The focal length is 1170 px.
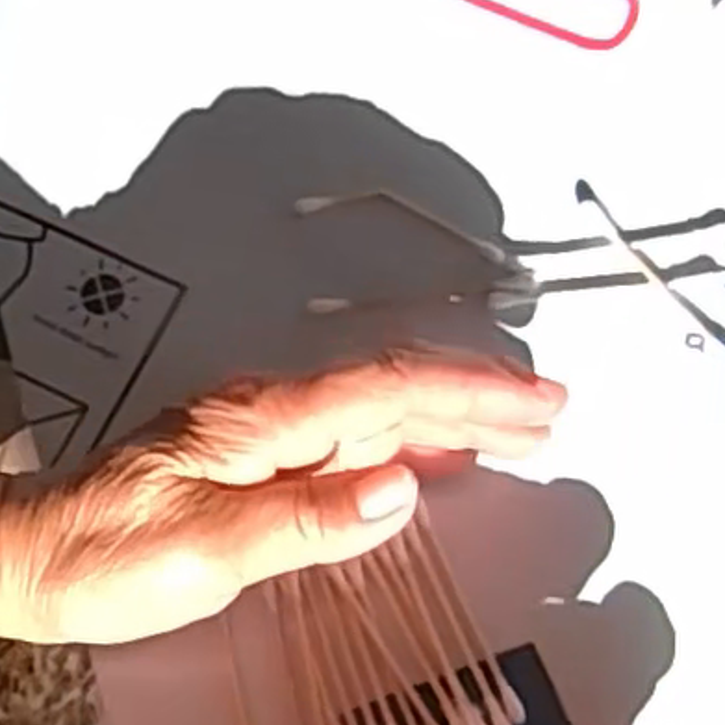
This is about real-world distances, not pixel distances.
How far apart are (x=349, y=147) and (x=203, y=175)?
50mm

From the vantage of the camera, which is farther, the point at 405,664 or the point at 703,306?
the point at 703,306

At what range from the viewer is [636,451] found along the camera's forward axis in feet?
1.170

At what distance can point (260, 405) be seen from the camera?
283mm

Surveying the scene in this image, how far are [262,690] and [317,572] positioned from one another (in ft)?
0.123

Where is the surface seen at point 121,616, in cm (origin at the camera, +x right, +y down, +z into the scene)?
(-5.9, 6.2, 28.2)

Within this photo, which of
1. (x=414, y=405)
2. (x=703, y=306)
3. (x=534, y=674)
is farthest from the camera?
(x=703, y=306)

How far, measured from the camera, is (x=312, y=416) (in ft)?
0.943

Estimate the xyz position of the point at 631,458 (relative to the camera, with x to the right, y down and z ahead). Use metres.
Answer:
(0.081, 0.029, 0.356)

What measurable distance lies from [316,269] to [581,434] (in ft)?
0.324

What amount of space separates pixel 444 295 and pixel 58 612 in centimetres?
15.9

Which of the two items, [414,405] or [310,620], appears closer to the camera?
[414,405]

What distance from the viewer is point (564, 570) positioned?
0.345m

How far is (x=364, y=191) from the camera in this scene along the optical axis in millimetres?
387

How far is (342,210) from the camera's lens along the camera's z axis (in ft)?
1.262

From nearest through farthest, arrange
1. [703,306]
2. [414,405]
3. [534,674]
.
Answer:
1. [414,405]
2. [534,674]
3. [703,306]

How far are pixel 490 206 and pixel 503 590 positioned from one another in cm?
12.5

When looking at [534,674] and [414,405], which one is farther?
[534,674]

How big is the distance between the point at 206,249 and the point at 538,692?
0.173 m

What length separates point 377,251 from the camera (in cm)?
38.0

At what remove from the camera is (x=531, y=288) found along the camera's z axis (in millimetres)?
373

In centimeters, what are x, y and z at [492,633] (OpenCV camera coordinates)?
(3.8, 7.9, 33.8)

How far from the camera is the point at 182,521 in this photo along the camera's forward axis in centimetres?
27.1
